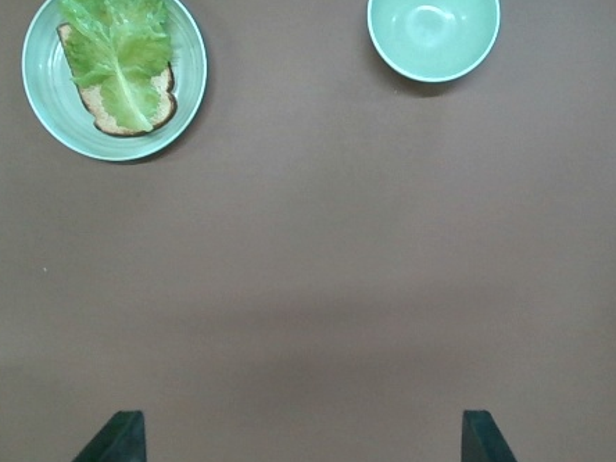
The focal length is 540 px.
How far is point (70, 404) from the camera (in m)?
0.626
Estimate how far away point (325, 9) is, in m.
0.594
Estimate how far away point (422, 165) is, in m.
0.605
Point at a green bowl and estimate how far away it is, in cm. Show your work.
Position in the image: (434, 9)
Opposite edges: (368, 14), (498, 14)
Span in pixels = 498 - 368 = 130 px
Physical span ≈ 13.5 cm
Depth = focal length · physical span / span in pixels = 540 · 13.5 / 130 = 56.1 cm
